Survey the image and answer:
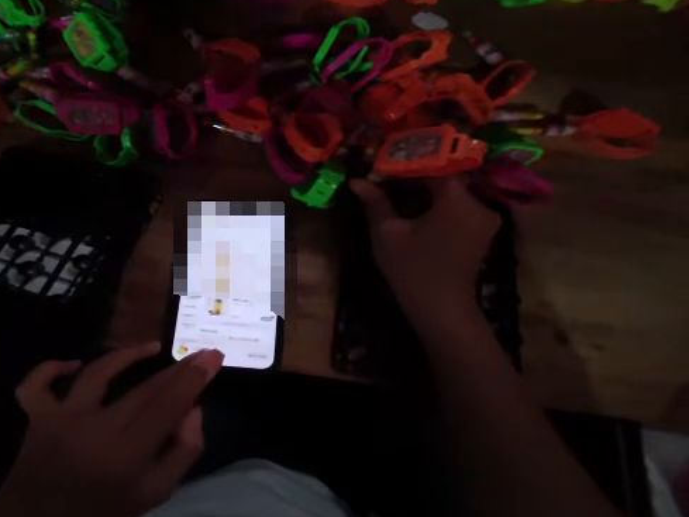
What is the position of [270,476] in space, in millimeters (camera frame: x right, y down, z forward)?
(-54, 195, 333)

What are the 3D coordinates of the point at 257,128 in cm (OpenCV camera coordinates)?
(-6.0, -12.5, 31.0)

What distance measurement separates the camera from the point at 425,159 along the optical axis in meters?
0.263

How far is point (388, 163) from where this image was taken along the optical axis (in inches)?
10.59

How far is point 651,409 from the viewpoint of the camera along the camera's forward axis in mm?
401

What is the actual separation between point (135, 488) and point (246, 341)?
116 mm

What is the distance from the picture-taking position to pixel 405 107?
13.45 inches

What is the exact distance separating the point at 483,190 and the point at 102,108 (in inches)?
11.42

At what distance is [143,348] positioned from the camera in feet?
0.820

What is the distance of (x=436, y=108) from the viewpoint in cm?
37.5

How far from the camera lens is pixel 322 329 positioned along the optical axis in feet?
1.064

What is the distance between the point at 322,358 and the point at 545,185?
0.758 ft

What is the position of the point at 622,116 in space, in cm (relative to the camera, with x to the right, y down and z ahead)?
(20.6, -14.9, 40.8)

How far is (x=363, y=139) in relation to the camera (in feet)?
1.087

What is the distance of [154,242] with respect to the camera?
0.291m
